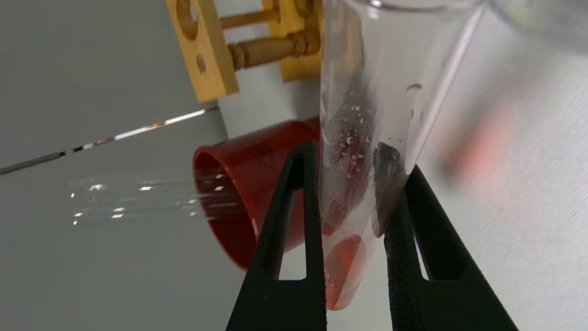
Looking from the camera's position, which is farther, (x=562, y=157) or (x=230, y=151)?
(x=230, y=151)

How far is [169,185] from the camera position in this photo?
415 millimetres

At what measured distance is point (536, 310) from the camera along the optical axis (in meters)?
0.199

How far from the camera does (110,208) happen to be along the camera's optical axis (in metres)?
0.387

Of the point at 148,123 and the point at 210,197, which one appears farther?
the point at 148,123

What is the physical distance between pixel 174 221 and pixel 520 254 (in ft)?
1.057

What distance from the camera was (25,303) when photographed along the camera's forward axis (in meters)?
0.355

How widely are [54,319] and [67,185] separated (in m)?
0.119

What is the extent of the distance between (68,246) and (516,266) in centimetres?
35.7

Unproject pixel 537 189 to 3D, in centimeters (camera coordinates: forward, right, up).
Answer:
(17.7, 10.9, -1.1)

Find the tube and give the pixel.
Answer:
[379, 89]

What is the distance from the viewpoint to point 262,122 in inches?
14.34

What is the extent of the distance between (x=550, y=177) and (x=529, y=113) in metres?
0.029

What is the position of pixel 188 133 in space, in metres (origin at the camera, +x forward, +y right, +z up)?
(0.422, -0.107, 0.032)

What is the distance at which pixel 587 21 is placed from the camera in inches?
5.22

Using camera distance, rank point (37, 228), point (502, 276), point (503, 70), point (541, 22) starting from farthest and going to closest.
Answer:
1. point (37, 228)
2. point (502, 276)
3. point (503, 70)
4. point (541, 22)

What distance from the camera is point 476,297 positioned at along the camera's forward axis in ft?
0.246

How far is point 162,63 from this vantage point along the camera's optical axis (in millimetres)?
405
